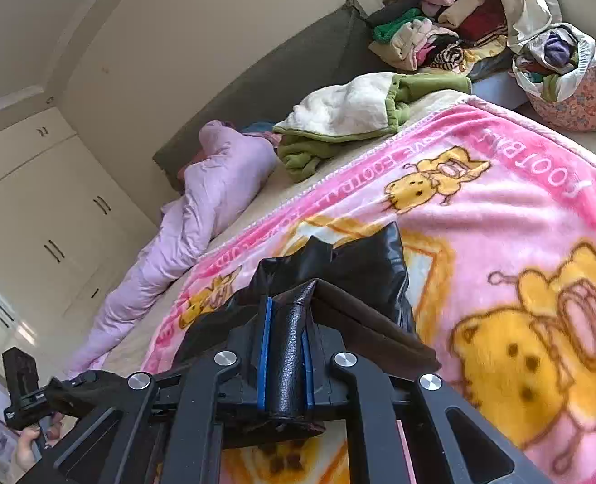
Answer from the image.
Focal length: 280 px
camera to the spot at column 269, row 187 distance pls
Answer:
1.202 m
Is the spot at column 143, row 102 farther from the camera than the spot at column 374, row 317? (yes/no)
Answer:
Yes
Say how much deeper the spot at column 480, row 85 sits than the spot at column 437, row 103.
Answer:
0.329 m
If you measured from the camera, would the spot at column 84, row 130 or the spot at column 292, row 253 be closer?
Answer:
The spot at column 292, row 253
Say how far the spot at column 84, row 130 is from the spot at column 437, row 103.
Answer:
3.324 m
